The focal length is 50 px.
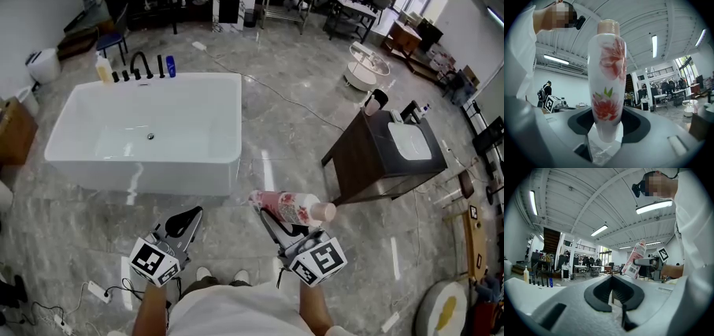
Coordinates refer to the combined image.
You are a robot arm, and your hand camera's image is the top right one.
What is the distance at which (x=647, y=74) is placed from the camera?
698.7 centimetres

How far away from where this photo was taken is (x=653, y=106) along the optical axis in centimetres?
209.1

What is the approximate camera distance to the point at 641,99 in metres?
2.313

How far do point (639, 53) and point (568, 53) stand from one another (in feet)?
10.344

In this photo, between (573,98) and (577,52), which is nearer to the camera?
(577,52)

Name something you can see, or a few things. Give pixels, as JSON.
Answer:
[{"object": "bottle", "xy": [606, 75]}]

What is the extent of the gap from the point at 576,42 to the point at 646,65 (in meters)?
3.821

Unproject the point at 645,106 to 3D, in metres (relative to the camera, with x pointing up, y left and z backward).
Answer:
(-1.230, -1.898, -2.102)

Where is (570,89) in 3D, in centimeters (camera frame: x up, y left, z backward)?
(-46.7, 255.7, -273.5)

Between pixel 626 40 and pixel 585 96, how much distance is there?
402.7cm

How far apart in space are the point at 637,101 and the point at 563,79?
5.099 m

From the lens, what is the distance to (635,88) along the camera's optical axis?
3.482 m

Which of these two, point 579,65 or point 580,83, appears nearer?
point 579,65

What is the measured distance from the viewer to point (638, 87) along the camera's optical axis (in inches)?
165.17

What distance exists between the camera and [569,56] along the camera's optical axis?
1550mm

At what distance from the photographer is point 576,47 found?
1.404 m

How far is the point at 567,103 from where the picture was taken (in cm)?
239.9
